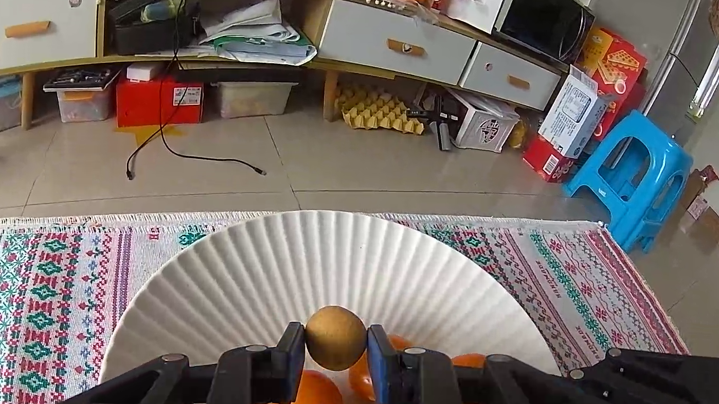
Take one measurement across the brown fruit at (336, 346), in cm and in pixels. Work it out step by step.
True size ≈ 2.5 cm
Edge pixels: (336, 306), (336, 370)
Size in pixels = 370 - 306 = 64 px
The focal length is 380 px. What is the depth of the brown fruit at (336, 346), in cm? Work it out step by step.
Depth = focal length · true size / size in pixels = 380 · 2.5 / 64 = 14.8 cm
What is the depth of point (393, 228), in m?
0.21
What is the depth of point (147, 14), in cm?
63.8
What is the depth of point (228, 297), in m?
0.17
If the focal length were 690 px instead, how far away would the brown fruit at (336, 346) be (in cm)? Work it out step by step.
Depth = focal length · true size / size in pixels = 690 · 2.5 / 64 = 27.0 cm
